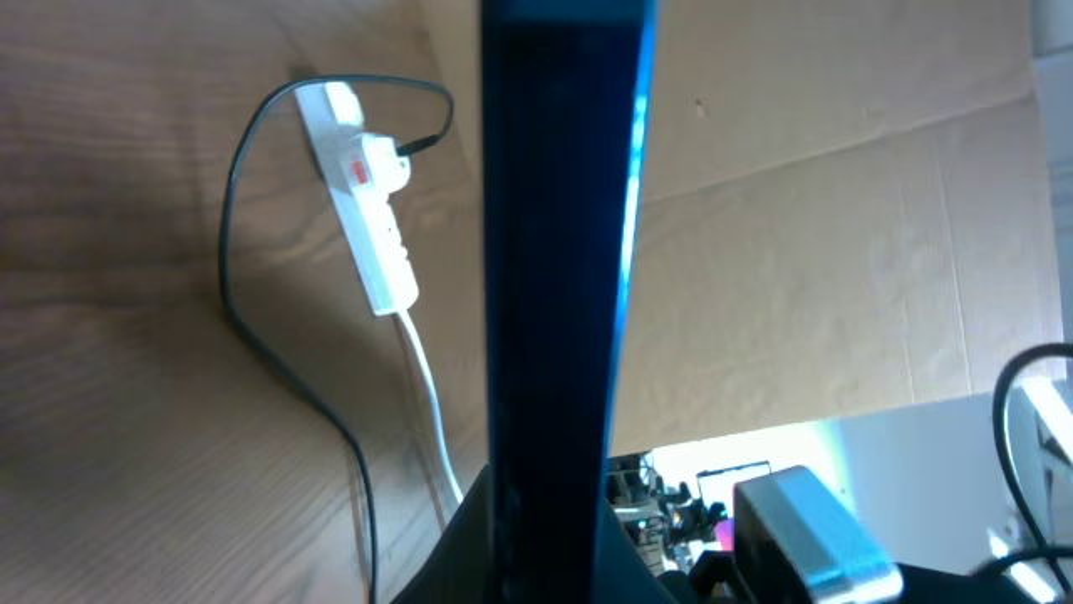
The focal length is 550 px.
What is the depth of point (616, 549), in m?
0.06
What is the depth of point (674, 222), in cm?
86.1
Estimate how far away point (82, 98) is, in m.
0.27
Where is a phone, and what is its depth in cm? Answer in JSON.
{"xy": [562, 252], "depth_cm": 4.5}
